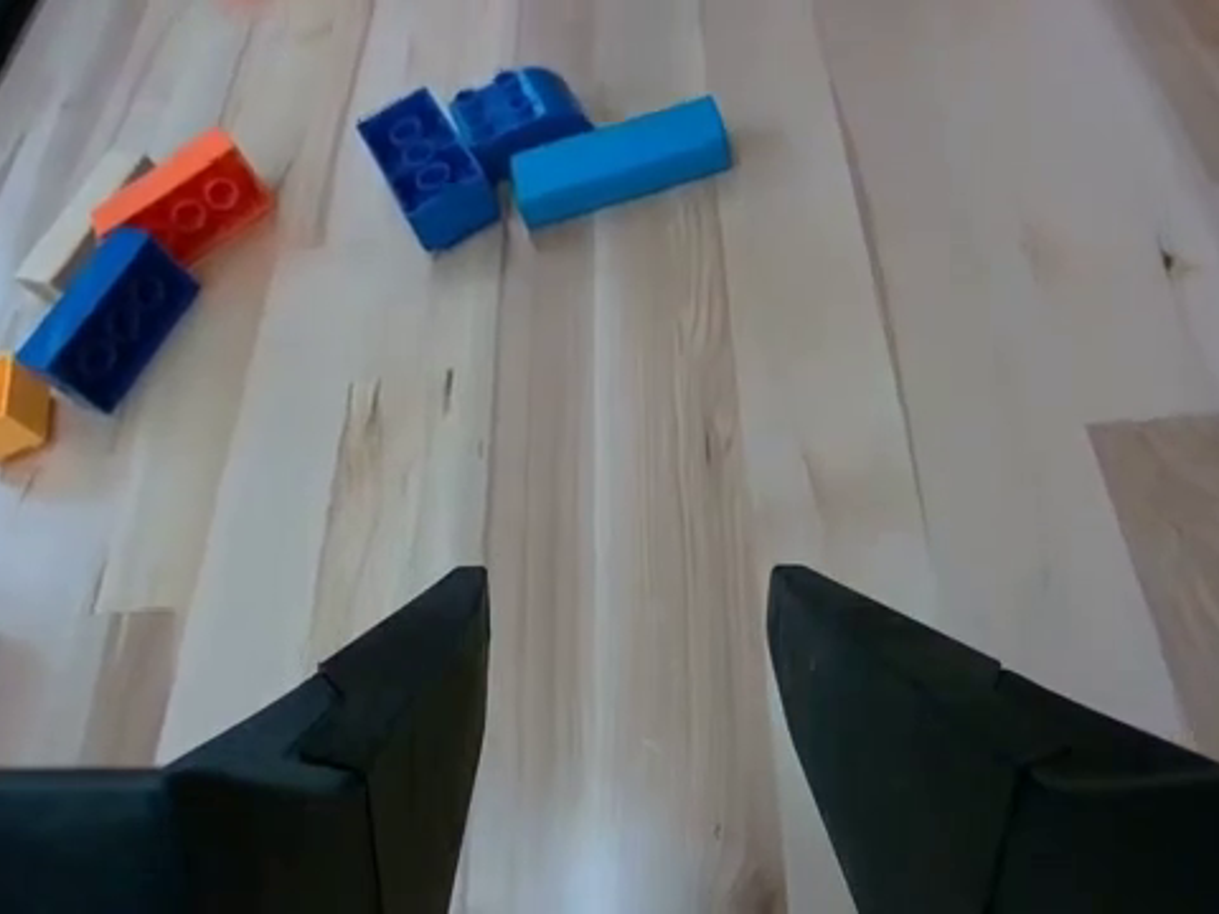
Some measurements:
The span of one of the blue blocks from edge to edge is 0.032m.
